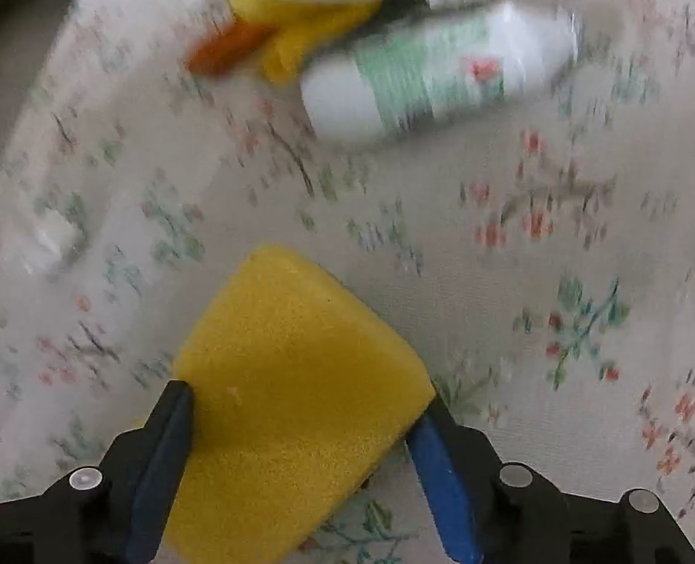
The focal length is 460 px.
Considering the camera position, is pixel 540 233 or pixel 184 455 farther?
pixel 540 233

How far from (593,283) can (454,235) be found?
0.180ft

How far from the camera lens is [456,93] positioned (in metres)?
0.154

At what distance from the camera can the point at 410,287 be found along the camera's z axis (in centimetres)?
16.2

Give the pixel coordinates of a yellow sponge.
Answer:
(291, 412)

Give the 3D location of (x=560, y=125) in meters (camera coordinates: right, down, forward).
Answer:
(0.088, -0.062, 0.164)

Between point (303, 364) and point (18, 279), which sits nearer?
point (303, 364)

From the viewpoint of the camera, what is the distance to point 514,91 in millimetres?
155

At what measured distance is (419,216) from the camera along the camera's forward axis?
16.9 centimetres

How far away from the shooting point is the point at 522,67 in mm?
146

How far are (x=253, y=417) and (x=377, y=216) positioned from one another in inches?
3.70

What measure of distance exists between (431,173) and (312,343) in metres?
0.096

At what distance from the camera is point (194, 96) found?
217 millimetres

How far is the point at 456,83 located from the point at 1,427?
0.926 feet

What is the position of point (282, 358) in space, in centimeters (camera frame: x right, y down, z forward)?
(-1.5, 1.8, 10.7)

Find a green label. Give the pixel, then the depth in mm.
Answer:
[439, 71], 152 mm

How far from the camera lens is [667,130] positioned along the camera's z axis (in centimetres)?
15.4

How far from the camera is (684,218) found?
5.70 inches
